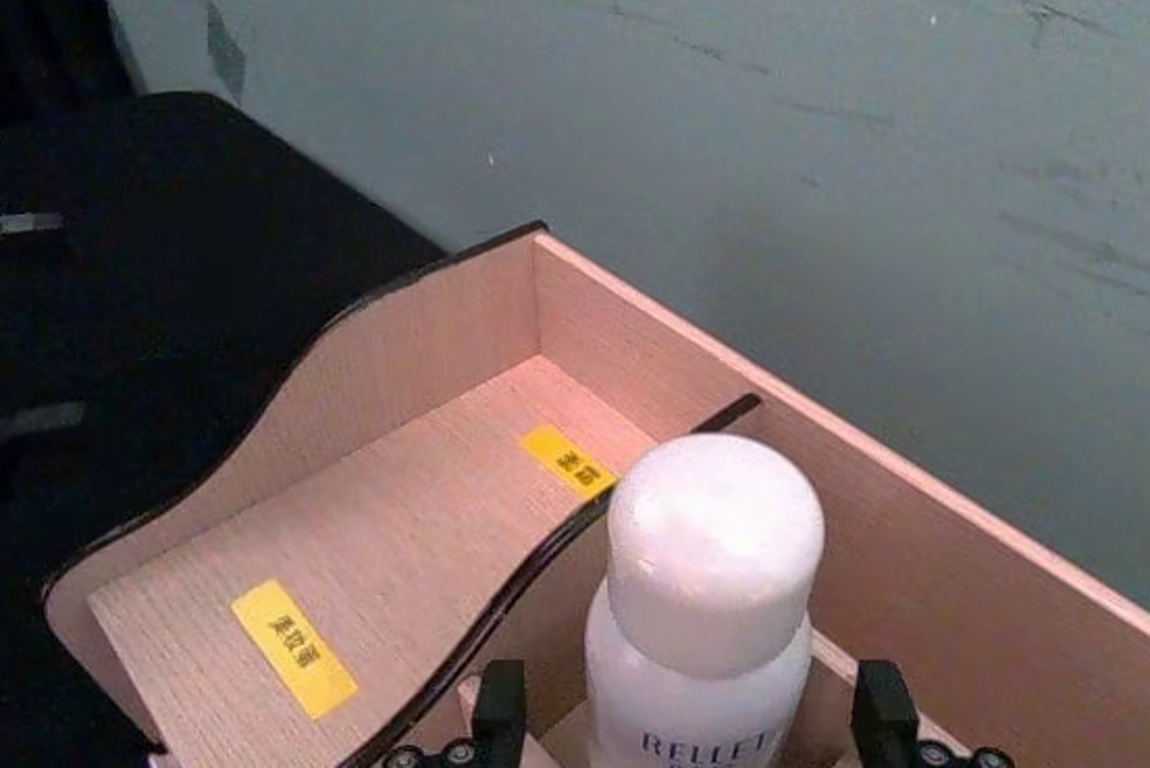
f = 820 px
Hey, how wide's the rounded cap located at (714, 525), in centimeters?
That'd be about 3.4cm.
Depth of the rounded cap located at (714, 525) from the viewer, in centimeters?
12.7cm or so.
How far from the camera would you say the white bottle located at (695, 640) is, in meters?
The depth is 0.130m.
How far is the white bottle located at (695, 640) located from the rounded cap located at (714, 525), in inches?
roughly 0.8in
